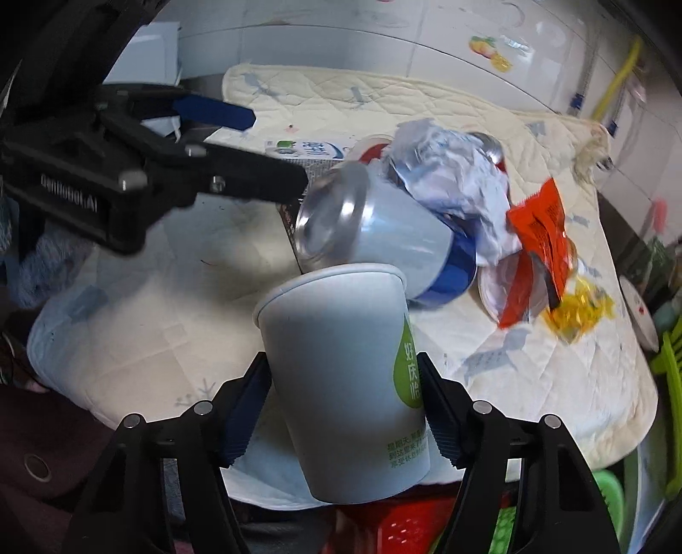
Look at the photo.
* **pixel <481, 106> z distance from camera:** 0.354 meters.
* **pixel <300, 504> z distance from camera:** 0.104 meters.
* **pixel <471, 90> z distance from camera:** 0.351 meters.
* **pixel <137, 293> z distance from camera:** 0.156 meters.
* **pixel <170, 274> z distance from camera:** 0.173 meters.
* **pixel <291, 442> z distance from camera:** 0.121 meters.
